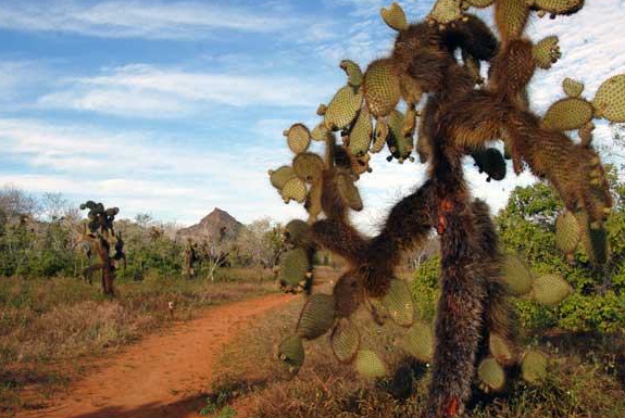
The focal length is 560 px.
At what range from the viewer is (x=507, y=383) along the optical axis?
15.6 feet

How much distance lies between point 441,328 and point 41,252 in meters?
19.1

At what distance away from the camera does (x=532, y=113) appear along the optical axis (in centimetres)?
305

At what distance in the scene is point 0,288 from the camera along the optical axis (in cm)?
1235

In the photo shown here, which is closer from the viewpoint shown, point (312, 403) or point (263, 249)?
point (312, 403)

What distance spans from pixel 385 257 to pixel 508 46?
1415 mm

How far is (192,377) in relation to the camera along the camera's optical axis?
7.47m

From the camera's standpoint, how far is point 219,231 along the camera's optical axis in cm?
3161

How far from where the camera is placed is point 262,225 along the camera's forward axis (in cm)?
3945

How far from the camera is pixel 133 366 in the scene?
26.0 ft

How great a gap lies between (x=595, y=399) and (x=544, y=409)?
486mm

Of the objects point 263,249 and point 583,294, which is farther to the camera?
point 263,249

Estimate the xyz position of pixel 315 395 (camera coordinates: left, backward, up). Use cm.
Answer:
(-2, -469, -154)

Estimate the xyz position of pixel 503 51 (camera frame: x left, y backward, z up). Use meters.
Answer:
(-1.09, -3.26, 0.90)

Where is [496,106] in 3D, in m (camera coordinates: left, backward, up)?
(-0.99, -3.09, 0.55)

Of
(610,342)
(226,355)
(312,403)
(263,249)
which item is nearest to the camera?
(312,403)

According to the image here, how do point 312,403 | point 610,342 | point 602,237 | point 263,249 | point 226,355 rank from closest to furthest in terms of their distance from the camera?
point 602,237
point 312,403
point 610,342
point 226,355
point 263,249

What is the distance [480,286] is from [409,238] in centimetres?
51

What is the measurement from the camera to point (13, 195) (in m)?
47.4

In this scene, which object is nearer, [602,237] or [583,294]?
[602,237]

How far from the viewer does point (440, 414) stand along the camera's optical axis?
143 inches

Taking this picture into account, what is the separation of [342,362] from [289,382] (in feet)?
7.56

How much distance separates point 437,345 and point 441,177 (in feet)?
3.47
